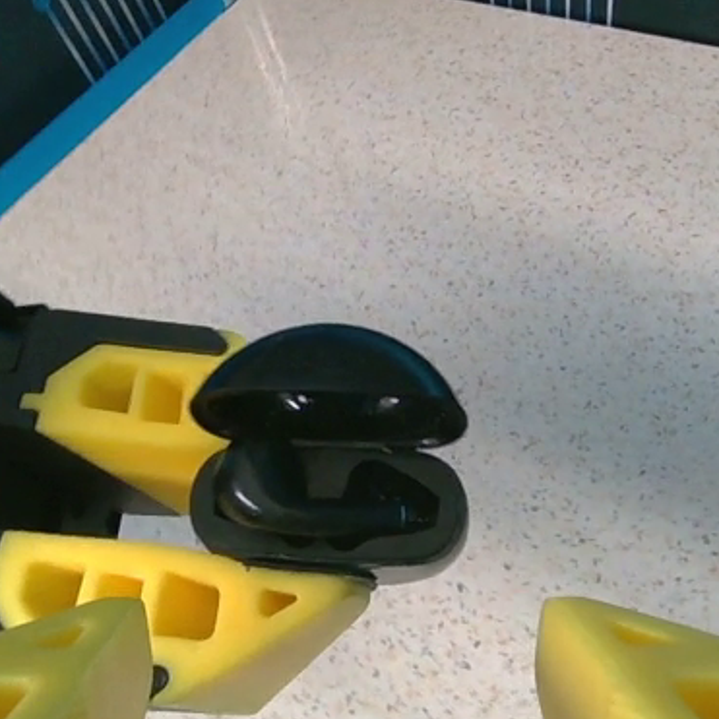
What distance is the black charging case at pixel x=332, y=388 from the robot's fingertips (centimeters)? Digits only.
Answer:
4.1
